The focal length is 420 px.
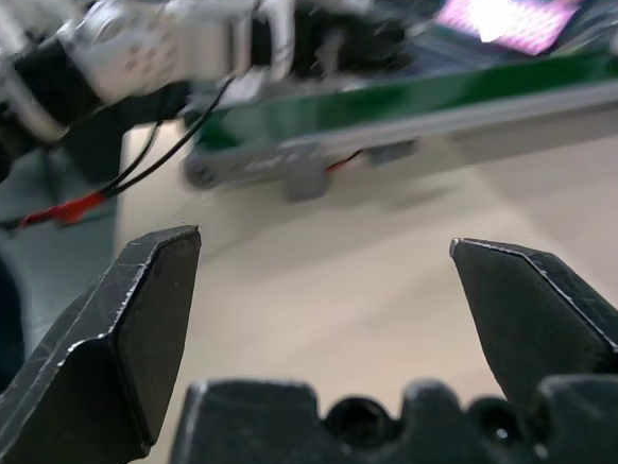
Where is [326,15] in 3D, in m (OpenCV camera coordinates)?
(0.015, -0.178, 0.341)

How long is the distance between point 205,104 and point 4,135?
0.196m

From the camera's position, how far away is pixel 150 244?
0.254 ft

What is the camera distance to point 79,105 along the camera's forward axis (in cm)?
29.5

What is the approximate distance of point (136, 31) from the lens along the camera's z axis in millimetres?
286

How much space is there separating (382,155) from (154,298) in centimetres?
41.9

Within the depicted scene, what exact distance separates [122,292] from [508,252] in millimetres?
70

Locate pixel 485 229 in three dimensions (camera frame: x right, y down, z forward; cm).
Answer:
(16.4, -0.2, 39.5)

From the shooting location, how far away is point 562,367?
68 millimetres

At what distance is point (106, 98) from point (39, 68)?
4.4 cm

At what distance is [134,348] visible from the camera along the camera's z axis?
6.2 centimetres

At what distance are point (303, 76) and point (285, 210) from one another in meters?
0.129

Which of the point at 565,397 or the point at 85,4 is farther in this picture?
the point at 85,4

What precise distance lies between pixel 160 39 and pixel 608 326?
31.7cm

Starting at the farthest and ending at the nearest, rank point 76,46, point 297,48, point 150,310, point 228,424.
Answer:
point 297,48, point 76,46, point 150,310, point 228,424

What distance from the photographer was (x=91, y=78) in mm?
287

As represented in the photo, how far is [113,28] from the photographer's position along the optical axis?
27.8 cm

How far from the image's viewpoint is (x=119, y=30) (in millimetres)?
280

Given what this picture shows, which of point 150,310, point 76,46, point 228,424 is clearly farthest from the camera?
point 76,46

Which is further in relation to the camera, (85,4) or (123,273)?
(85,4)

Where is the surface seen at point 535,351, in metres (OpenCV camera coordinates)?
(0.039, 0.021, 0.074)

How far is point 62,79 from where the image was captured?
28.1cm

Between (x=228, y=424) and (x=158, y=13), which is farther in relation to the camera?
(x=158, y=13)
